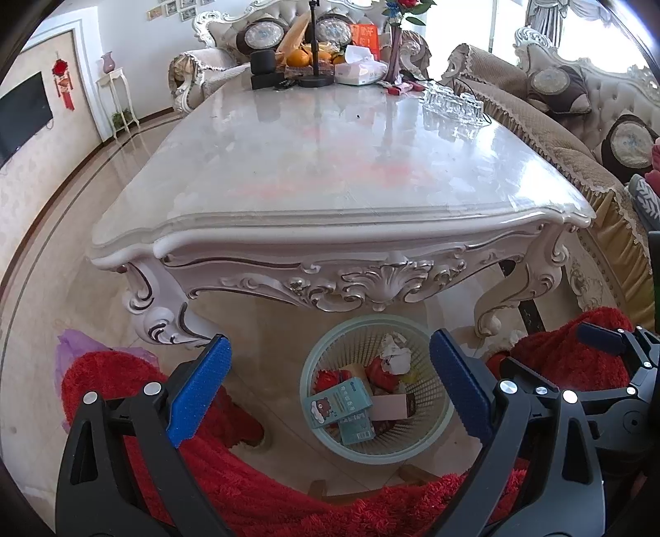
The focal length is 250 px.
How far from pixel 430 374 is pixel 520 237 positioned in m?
0.288

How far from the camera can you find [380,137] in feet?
1.020

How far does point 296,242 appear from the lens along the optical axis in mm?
217

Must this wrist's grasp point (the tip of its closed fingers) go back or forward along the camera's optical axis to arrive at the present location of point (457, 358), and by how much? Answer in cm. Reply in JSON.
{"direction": "back", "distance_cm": 4.8}

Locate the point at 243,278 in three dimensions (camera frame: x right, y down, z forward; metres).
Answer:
(-0.112, 0.013, 0.316)

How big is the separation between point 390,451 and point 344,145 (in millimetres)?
442

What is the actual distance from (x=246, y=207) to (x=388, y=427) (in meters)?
0.429

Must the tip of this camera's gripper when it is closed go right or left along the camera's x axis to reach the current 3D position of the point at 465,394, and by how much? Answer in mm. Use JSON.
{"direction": "right", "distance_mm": 47}

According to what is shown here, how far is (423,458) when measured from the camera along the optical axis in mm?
435

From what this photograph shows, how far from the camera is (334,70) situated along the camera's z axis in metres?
0.569

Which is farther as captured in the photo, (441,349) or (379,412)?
(379,412)

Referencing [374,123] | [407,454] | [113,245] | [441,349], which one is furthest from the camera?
[374,123]

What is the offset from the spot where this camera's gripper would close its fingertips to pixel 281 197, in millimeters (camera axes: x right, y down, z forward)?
(-44, -100, 95)

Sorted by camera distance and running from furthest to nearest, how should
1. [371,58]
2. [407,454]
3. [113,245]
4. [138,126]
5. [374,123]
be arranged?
1. [138,126]
2. [371,58]
3. [374,123]
4. [407,454]
5. [113,245]

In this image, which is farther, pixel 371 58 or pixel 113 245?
pixel 371 58

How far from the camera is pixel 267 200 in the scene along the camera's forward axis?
0.732 feet

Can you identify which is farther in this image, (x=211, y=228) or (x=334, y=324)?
(x=334, y=324)

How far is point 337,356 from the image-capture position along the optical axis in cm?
44.4

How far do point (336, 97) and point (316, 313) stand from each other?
54.1cm

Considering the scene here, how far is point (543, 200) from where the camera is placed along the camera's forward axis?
24.0 centimetres

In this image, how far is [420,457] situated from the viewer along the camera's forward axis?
0.439 m

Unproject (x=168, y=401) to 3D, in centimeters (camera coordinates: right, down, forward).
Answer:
(-5.1, 4.2, 6.0)

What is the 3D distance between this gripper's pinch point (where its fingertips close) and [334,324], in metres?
0.537

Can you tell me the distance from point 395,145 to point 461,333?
21.73 inches

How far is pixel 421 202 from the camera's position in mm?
220

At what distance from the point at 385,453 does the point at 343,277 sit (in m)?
0.275

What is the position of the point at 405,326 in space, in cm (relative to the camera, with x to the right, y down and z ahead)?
(13.1, 10.1, 41.8)
